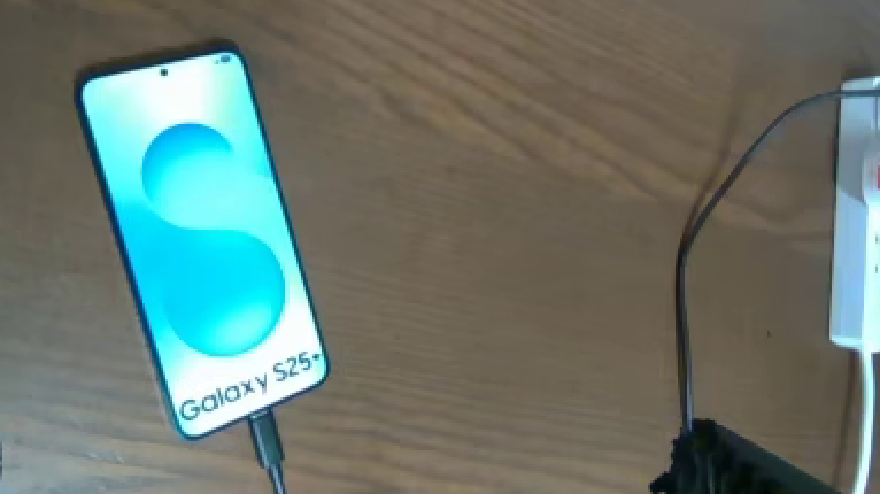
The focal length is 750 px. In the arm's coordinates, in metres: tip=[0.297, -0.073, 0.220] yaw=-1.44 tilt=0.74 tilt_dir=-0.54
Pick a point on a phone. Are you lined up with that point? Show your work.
Phone: pixel (166, 102)
Where the gripper would land if it went straight down: (43, 336)
Error right in the image ≈ 0.042 m
Error up in the image ≈ 0.096 m
Image right, in the arm's axes = (cos(yaw), sin(yaw)) = (cos(-1.44), sin(-1.44)) = (0.130, -0.991)
Image up, in the arm's axes = (-sin(yaw), cos(yaw)) = (0.991, 0.130)
Move = error right × image right + error up × image up = 0.042 × (0.130, -0.991) + 0.096 × (0.991, 0.130) = (0.101, -0.029) m
Goal = tip + move = (0.297, -0.073) + (0.101, -0.029) = (0.398, -0.102) m
Distance to move = √(0.101² + (-0.029)²) = 0.105 m
Lined up (within 0.02 m)? 0.105 ≥ 0.02, so no
